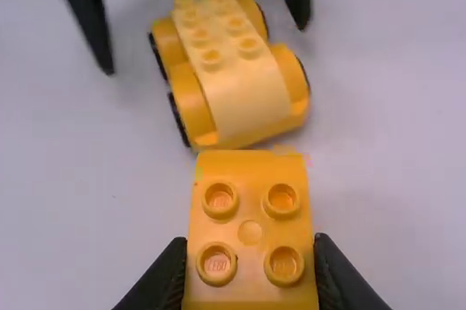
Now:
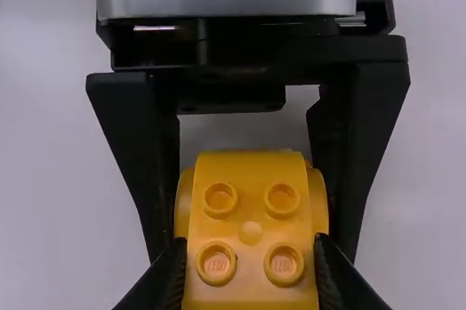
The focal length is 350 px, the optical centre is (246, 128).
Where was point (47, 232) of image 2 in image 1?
[72, 93]
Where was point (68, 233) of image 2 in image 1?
[89, 90]
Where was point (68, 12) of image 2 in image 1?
out of view
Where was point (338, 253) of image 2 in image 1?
on the gripper
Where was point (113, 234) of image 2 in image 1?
[123, 84]
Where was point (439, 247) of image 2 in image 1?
[362, 47]
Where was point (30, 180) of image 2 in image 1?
[50, 68]
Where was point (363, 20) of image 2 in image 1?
out of view
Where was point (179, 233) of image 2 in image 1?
on the gripper
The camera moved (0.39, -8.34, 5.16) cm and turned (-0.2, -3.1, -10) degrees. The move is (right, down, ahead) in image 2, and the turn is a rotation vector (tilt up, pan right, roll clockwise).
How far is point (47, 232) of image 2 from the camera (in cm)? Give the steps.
In image 1: (72, 93)
Lens distortion: small
Corrected for the turn = (72, 93) rotated by (0.2, 3.1, 10) degrees = (103, 65)
Disparity in y = 65 - 232 = -167 px
Pixels from centre = 65 - 128 = -63 px
Depth = (focal length * move down - pixels from centre * move ahead) / disparity = (350 * (-8.34) - (-63) * 5.16) / (-167) = (-2919 - (-325.08)) / (-167) = -2593.92 / (-167) = 15.5 cm
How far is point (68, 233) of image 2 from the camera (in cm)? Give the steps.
In image 1: (89, 90)
Lens distortion: small
Corrected for the turn = (89, 90) rotated by (0.2, 3.1, 10) degrees = (120, 65)
Disparity in y = 65 - 233 = -168 px
Pixels from centre = 65 - 128 = -63 px
Depth = (focal length * move down - pixels from centre * move ahead) / disparity = (350 * (-8.34) - (-63) * 5.16) / (-168) = (-2919 - (-325.08)) / (-168) = -2593.92 / (-168) = 15.4 cm
